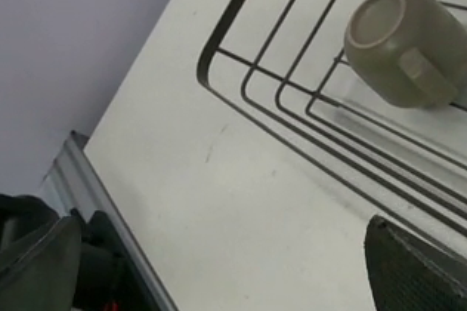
Question: At a 0.2m opening, is the small olive-beige cup at pixel (408, 46) too wide for the gripper fingers?
(a) No
(b) Yes
Answer: a

Question: Left or right: in which direction does the small olive-beige cup at pixel (408, 46) need to move to be horizontally centred, with the camera kept still?
(a) right
(b) left
Answer: b

